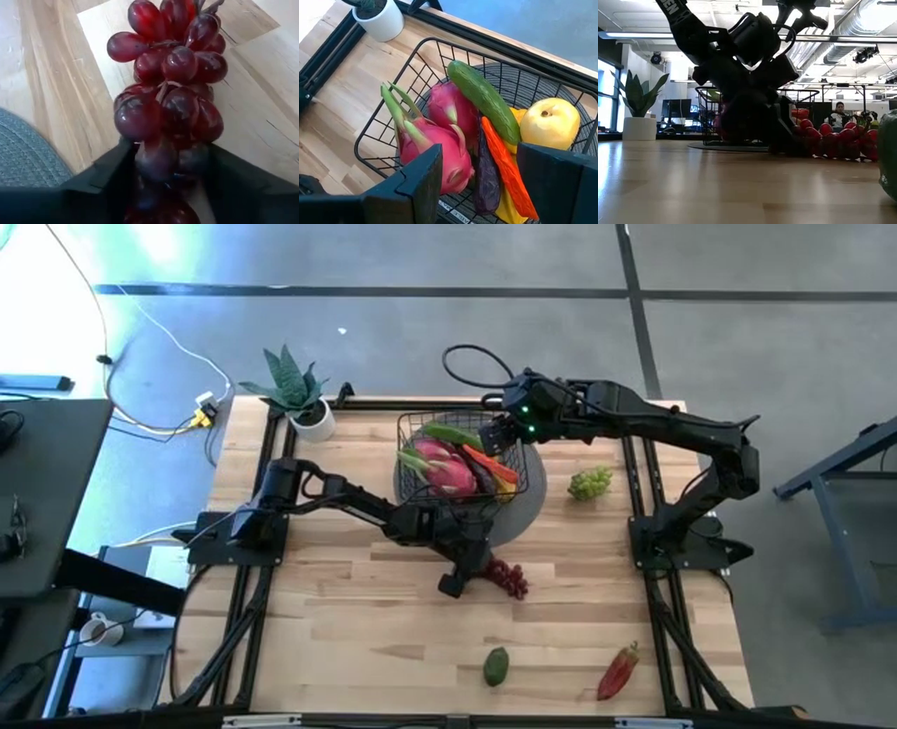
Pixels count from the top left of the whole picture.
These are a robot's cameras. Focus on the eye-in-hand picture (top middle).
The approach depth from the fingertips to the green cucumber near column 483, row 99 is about 20.4 centimetres.
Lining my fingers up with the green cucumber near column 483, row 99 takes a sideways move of 2.1 centimetres right.
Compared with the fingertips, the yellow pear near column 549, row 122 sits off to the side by 9.9 centimetres right.
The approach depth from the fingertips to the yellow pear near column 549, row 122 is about 14.5 centimetres.
